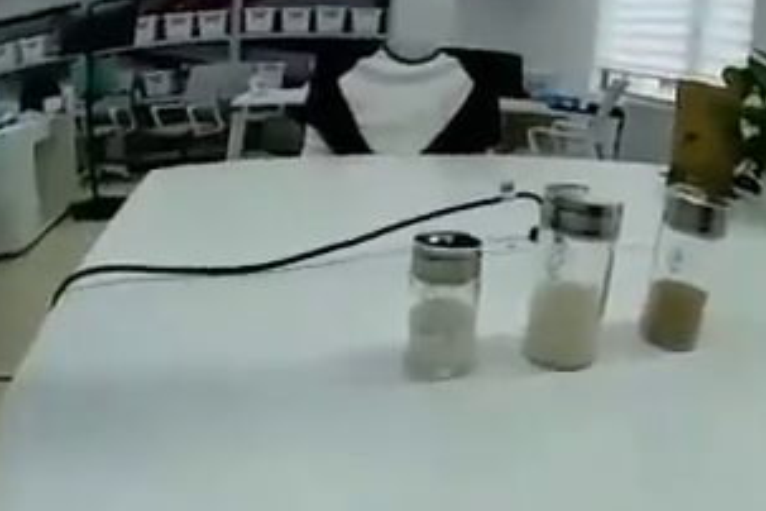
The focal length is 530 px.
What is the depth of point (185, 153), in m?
3.71
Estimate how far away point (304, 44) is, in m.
4.18
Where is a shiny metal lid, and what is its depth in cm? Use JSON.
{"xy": [443, 254], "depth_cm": 31.7}
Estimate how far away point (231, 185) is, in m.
0.80
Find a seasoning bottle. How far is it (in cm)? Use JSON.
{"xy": [577, 231], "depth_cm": 32.9}
